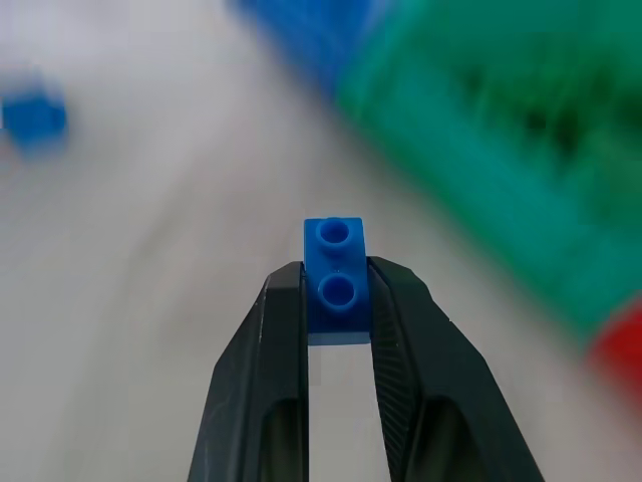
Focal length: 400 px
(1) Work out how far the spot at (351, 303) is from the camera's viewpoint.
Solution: approx. 8.7 cm
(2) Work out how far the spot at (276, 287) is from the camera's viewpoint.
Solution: approx. 7.8 cm
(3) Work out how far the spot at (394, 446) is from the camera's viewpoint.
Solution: approx. 6.9 cm
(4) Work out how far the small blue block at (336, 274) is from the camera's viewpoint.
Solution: approx. 9.0 cm
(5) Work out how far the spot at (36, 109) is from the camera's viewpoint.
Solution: approx. 19.8 cm
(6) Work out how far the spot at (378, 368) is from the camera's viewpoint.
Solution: approx. 7.9 cm
